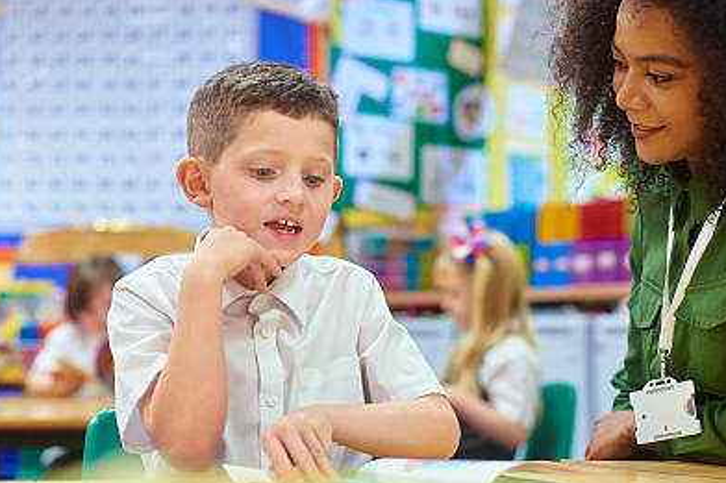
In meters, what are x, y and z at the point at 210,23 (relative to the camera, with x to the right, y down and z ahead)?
(-0.75, -1.07, 5.69)

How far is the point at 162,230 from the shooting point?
14.7 ft

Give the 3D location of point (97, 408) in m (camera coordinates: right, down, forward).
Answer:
(-0.68, 0.42, 2.92)

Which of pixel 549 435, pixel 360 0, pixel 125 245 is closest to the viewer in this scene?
pixel 549 435

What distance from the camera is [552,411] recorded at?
9.16 ft

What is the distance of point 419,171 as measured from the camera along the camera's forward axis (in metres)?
5.51

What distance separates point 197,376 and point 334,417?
131 millimetres

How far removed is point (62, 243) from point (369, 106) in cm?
161

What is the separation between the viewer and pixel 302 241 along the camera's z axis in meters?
1.21

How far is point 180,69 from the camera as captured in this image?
18.7ft

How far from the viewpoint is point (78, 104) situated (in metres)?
5.69

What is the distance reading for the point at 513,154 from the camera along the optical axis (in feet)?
19.0

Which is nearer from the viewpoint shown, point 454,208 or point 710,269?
point 710,269

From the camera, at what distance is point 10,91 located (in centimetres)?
570

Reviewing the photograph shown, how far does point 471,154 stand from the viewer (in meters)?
5.70

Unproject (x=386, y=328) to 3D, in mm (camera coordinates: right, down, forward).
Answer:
(25, 96, 1282)

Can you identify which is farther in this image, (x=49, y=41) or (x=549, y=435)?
(x=49, y=41)

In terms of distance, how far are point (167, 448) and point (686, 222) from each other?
2.23 ft

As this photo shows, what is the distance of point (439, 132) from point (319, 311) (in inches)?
174

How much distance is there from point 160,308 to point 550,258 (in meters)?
3.61

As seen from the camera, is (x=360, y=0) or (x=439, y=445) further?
(x=360, y=0)

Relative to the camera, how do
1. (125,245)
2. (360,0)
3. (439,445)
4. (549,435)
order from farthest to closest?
(360,0) → (125,245) → (549,435) → (439,445)

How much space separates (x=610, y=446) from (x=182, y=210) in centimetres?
442
